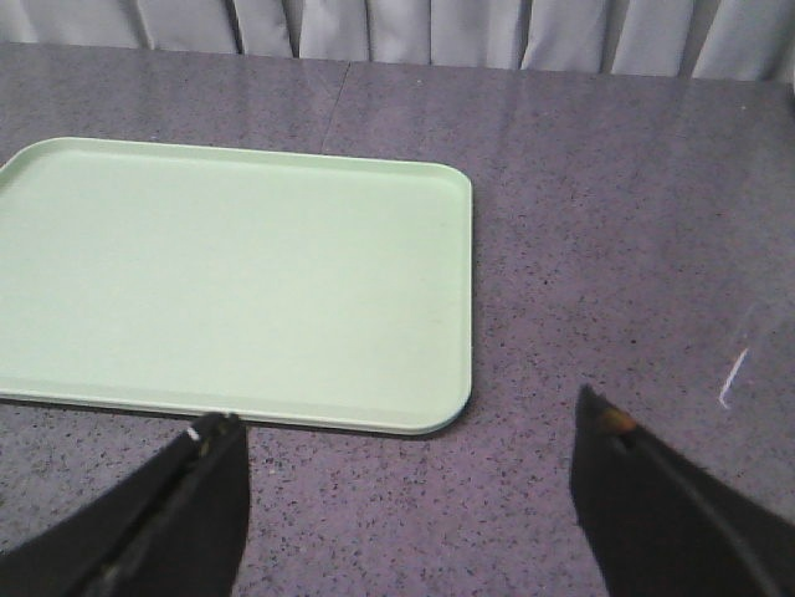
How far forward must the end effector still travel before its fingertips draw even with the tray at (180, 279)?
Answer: 29 cm
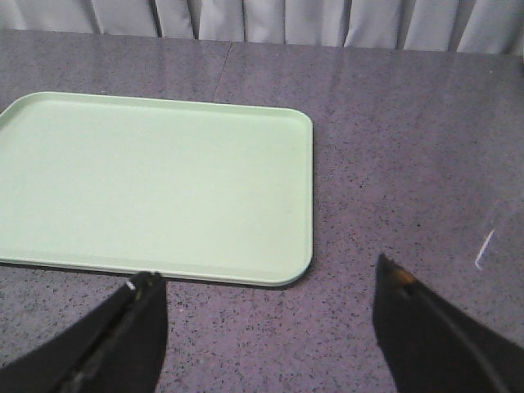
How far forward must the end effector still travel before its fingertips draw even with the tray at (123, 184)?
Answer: 29 cm
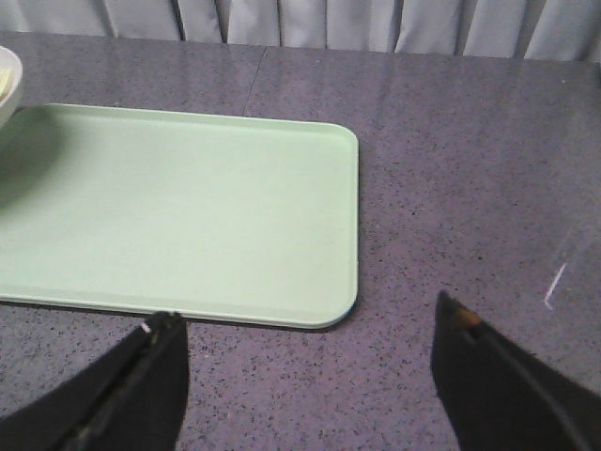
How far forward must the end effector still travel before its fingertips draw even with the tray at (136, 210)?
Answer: 29 cm
